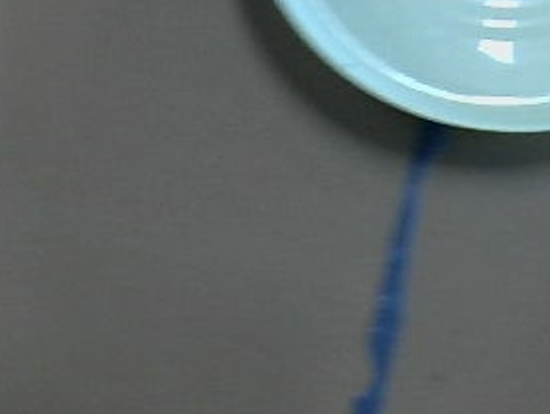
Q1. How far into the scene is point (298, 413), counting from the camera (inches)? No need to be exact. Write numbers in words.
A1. Twelve inches

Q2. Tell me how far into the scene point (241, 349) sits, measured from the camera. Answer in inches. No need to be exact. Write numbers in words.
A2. Twelve inches

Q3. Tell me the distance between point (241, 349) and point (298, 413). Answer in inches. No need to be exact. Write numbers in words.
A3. One inch

